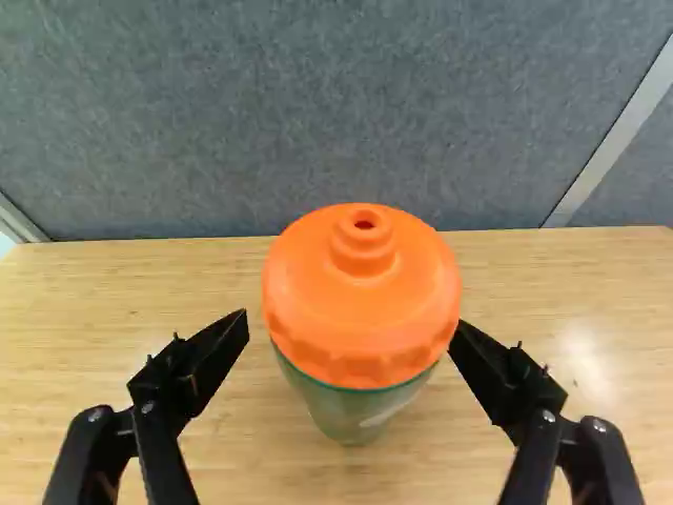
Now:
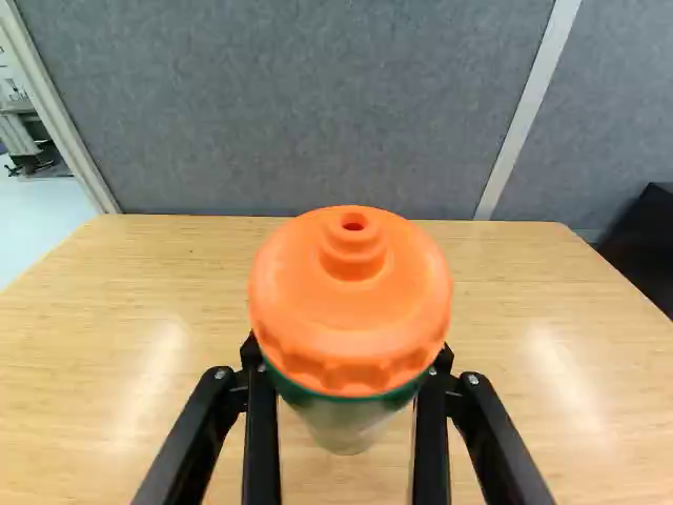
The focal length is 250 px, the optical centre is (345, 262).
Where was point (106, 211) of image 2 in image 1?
[27, 241]
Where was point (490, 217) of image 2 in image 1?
[566, 224]
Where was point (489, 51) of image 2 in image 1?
out of view
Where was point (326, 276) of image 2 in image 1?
moved
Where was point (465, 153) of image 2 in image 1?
[555, 135]
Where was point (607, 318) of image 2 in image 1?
out of view
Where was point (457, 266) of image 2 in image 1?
[544, 327]
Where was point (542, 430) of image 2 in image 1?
out of view
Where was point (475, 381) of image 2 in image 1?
on the gripper
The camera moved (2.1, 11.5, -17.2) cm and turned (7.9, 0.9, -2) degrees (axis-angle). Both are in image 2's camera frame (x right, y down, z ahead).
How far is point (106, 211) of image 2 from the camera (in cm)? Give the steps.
In image 1: (27, 241)
Lens distortion: too large to triangulate
Depth by eye ≈ 54.7 cm
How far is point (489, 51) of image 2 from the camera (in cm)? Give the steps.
In image 1: out of view, so can't triangulate
Depth by eye ≈ 39.6 cm
